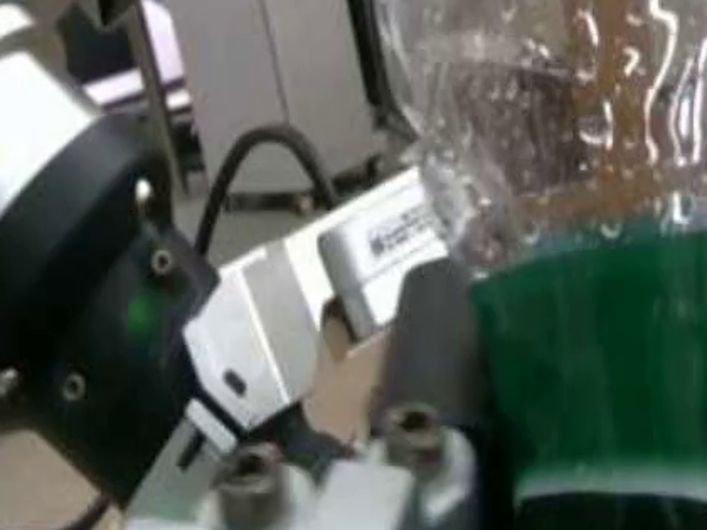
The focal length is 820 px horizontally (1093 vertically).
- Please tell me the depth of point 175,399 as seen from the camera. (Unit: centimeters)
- 20.9 centimeters.
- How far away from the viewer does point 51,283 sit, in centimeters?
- 20.4 centimeters.
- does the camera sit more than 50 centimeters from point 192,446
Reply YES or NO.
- NO.
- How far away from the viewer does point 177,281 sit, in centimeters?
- 21.2 centimeters.
